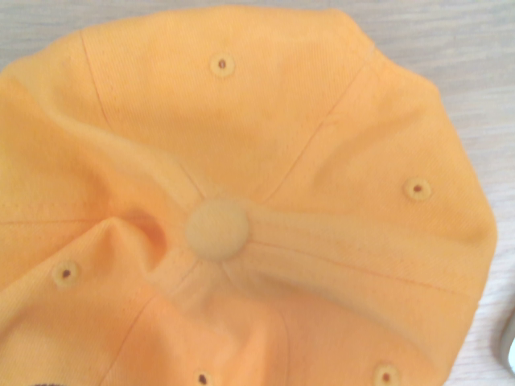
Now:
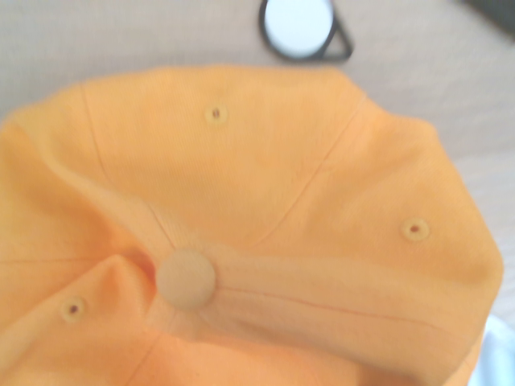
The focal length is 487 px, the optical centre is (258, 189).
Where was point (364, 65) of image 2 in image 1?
out of view
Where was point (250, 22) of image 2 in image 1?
out of view
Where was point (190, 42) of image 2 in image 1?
out of view
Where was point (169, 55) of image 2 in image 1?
out of view
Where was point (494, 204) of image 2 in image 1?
out of view
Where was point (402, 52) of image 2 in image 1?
out of view
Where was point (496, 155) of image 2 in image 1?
out of view
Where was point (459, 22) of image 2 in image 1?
out of view
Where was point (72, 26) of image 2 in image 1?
out of view
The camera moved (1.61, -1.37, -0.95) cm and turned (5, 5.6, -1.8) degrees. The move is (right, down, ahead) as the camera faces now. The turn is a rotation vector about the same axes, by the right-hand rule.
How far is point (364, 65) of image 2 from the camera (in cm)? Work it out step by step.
Same point in image 1: out of view, so can't triangulate
Estimated depth ≈ 22.1 cm
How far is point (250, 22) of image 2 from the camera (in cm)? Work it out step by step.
Same point in image 1: out of view, so can't triangulate
Estimated depth ≈ 21.6 cm
